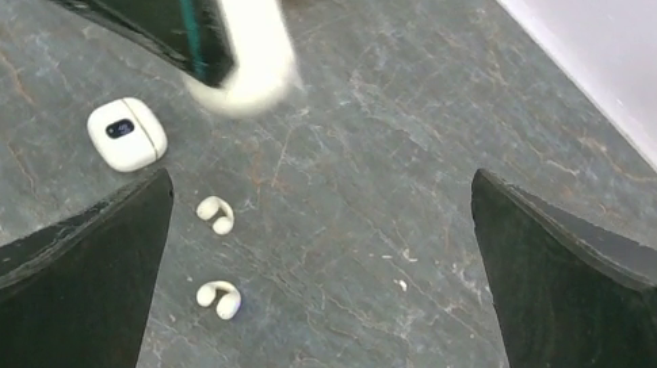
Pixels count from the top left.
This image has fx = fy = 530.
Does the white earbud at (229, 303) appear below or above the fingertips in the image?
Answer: Below.
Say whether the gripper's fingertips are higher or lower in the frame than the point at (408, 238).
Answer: Higher.
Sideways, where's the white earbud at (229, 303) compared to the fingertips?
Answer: Left 6.0 cm.
